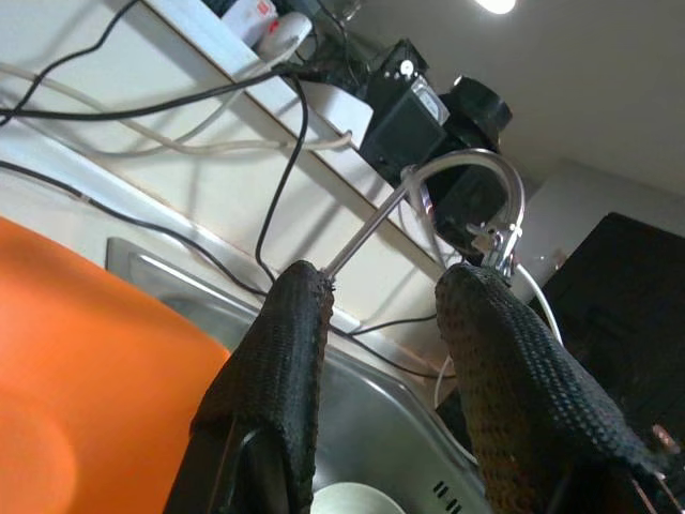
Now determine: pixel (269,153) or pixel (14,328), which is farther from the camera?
Pixel (269,153).
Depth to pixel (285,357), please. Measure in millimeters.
Pixel (285,357) sits about 67 millimeters away.
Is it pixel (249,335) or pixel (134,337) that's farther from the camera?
Pixel (134,337) sits farther back.
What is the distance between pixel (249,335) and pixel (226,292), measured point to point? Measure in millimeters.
My estimate is 450 millimeters.
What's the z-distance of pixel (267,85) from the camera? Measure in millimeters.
That's 453 millimeters.
